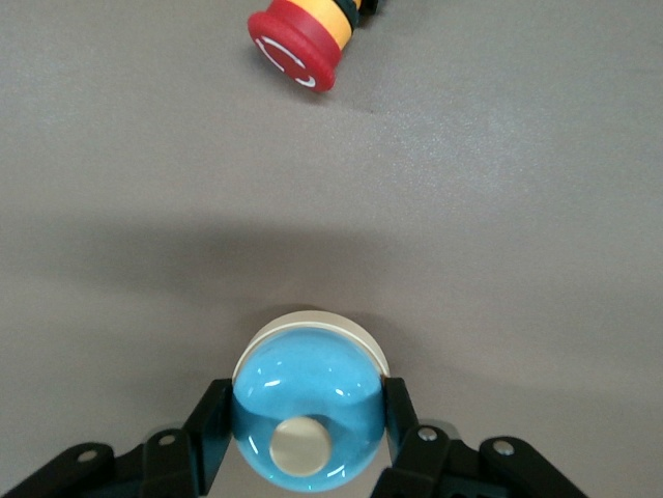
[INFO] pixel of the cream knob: [306, 420]
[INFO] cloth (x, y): No cloth visible.
